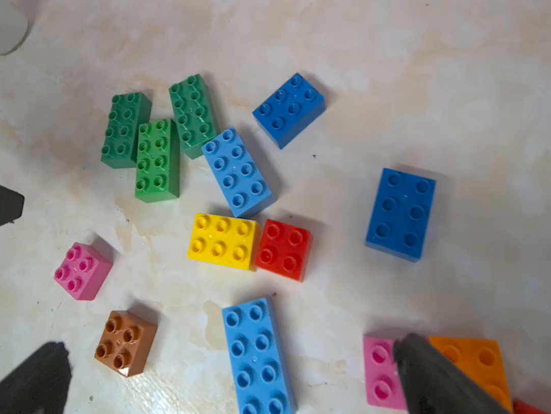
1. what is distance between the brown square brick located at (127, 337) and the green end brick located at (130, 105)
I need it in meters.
0.189 m
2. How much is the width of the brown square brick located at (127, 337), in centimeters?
3.7 cm
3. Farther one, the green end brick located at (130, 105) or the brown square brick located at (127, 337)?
the green end brick
